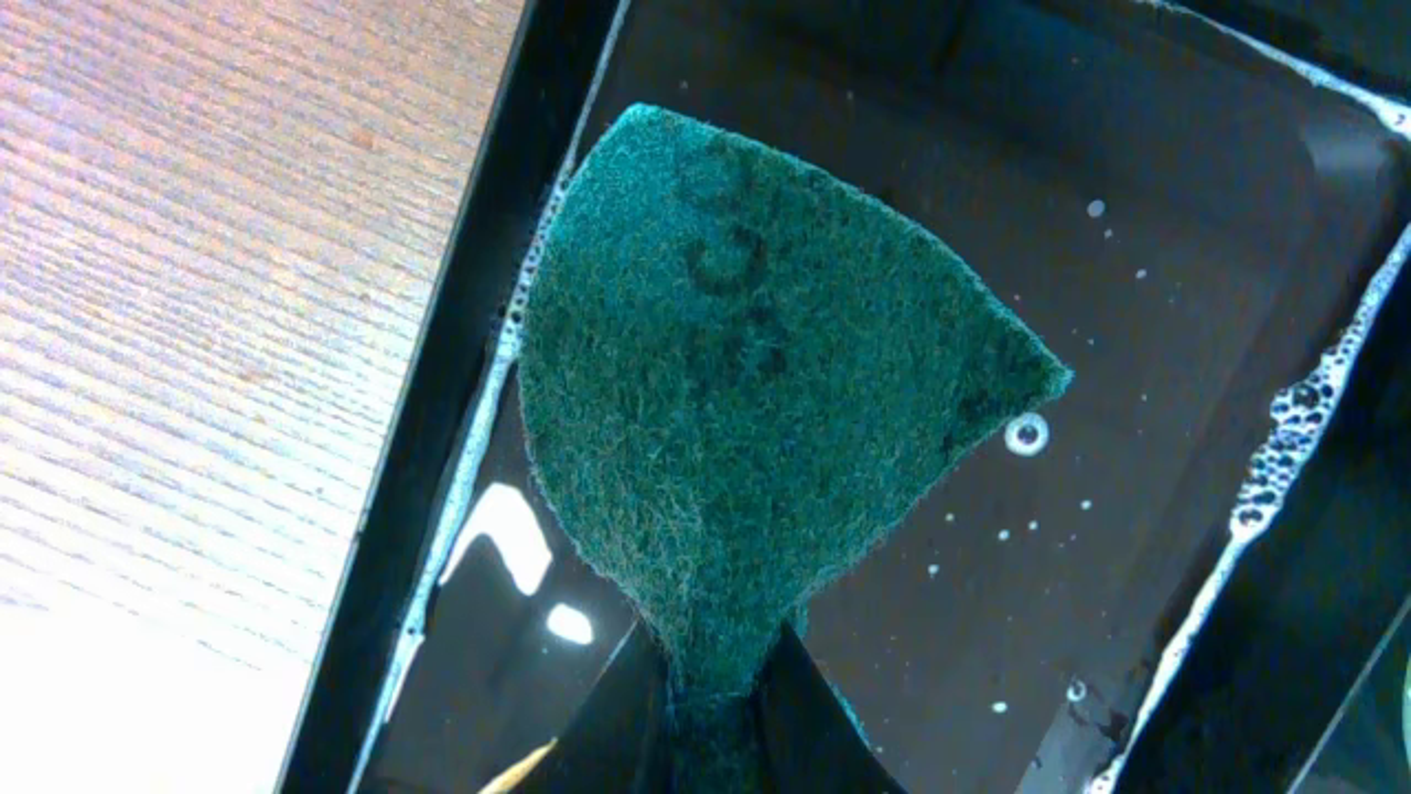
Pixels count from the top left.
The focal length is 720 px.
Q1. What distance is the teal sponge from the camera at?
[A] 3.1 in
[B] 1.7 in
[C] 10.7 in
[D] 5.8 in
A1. A

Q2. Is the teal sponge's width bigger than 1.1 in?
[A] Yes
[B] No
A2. A

